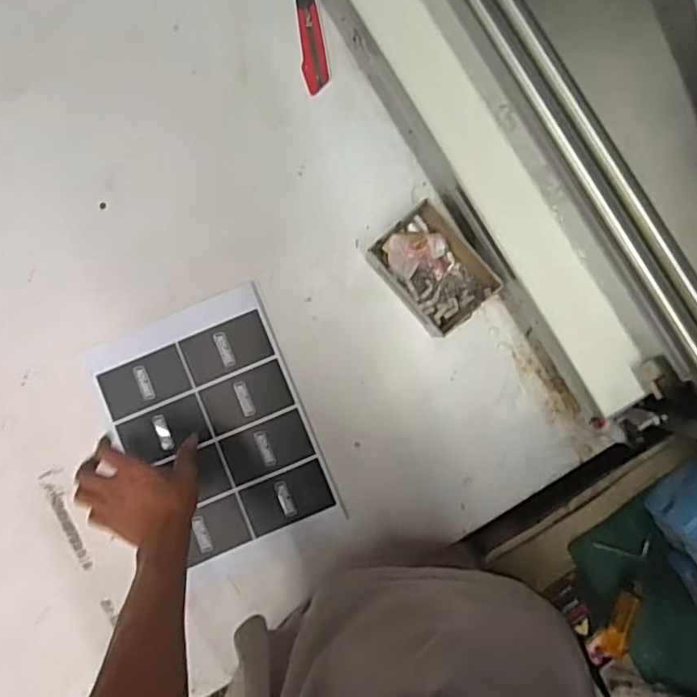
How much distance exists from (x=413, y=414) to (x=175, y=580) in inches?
13.12

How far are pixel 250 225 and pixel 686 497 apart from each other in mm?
582

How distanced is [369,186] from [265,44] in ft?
0.780

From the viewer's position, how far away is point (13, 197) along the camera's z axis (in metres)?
0.731

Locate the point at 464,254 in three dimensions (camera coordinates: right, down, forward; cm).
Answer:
(14.5, -12.2, 70.8)

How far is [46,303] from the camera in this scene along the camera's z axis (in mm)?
742

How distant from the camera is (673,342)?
53.7 cm

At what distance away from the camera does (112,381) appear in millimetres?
747

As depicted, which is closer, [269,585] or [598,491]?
[598,491]

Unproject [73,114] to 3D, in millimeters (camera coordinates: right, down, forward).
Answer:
(-362, -311, 723)

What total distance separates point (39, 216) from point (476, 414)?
62.2cm

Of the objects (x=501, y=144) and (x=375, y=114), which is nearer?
(x=501, y=144)

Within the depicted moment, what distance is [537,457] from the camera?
753 millimetres

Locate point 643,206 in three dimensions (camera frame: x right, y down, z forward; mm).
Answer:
(273, -134, 516)

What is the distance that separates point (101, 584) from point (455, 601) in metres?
0.458

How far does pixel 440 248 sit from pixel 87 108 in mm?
497

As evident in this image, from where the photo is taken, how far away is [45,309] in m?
0.742

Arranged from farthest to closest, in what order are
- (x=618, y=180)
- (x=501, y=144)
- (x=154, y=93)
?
(x=154, y=93) → (x=501, y=144) → (x=618, y=180)

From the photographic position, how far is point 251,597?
29.88 inches

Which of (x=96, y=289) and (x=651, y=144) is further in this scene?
(x=96, y=289)

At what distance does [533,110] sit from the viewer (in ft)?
1.691

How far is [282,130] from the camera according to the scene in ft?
2.389

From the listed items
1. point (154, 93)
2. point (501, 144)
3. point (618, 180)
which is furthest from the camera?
point (154, 93)
